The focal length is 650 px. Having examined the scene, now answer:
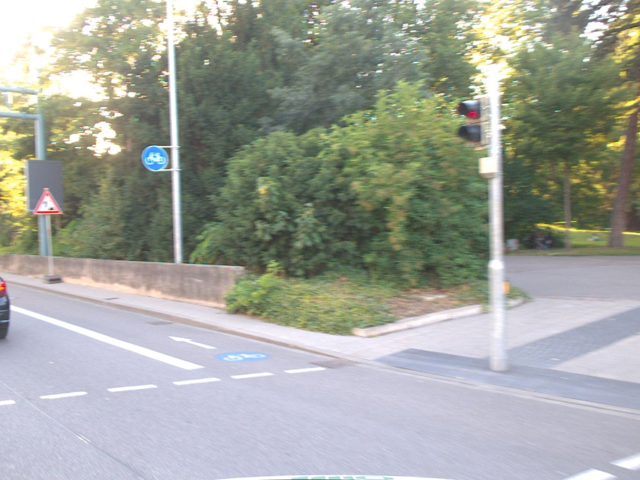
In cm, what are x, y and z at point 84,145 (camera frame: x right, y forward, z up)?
(-868, 2364, 331)

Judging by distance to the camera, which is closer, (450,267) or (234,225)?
(450,267)

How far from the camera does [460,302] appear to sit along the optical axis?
11948 millimetres

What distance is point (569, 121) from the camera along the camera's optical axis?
1090 inches

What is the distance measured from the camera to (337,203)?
1296 centimetres

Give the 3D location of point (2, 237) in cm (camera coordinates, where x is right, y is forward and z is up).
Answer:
(-1830, 3693, 16)

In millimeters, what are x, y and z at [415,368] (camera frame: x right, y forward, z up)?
(1186, 8038, -1517)

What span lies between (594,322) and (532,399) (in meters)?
4.89

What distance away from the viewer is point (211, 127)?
57.6ft

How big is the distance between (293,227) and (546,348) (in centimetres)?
562

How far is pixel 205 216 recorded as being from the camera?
1734 cm

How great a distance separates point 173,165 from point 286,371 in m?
10.6

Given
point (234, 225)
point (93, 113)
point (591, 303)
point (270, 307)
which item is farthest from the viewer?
point (93, 113)

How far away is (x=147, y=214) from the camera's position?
68.0 feet

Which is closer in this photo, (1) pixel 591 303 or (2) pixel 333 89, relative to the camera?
(1) pixel 591 303

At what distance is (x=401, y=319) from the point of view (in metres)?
10.7

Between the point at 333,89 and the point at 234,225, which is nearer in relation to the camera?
the point at 234,225

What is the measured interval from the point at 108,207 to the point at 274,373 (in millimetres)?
14654

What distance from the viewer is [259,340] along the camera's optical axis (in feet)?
33.8

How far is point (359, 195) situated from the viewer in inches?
495

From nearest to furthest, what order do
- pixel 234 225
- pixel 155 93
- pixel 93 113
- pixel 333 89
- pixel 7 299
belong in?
pixel 7 299 < pixel 234 225 < pixel 333 89 < pixel 155 93 < pixel 93 113

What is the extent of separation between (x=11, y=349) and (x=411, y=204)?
7481mm

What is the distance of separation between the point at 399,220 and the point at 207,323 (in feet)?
13.3
